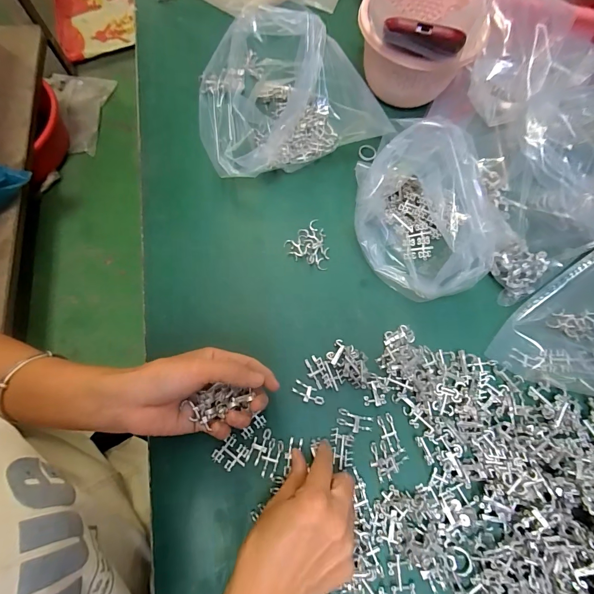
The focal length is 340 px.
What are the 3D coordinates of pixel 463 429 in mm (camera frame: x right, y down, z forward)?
(159, 126, 326)

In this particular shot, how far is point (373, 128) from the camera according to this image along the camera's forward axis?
439 millimetres

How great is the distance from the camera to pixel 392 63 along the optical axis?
386 millimetres

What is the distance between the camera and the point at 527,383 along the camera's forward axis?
1.131 feet

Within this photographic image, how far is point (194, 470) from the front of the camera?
31.5 centimetres

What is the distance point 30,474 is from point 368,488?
0.846ft

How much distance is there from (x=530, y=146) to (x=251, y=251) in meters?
0.281

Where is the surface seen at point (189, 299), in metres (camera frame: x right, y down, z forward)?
(-0.116, 0.003, 0.371)

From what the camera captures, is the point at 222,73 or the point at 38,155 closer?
the point at 222,73

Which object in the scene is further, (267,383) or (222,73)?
(222,73)

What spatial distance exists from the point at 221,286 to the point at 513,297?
31.8 cm

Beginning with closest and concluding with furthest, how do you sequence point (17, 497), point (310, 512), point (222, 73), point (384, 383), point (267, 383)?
point (17, 497), point (310, 512), point (267, 383), point (384, 383), point (222, 73)

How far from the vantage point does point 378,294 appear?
38.0cm

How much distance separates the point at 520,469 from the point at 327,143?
0.404 meters

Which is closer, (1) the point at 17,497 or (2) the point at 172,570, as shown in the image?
(1) the point at 17,497

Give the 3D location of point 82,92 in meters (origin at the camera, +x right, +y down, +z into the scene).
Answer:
(-0.859, -0.818, 1.372)

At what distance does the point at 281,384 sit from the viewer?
339 mm

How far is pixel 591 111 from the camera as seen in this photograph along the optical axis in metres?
0.319

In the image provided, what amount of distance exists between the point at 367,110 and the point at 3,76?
51.45 inches

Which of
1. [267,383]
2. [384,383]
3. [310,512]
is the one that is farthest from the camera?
[384,383]

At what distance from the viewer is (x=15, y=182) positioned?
3.052 feet

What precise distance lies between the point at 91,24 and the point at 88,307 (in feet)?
4.167

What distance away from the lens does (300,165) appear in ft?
1.407
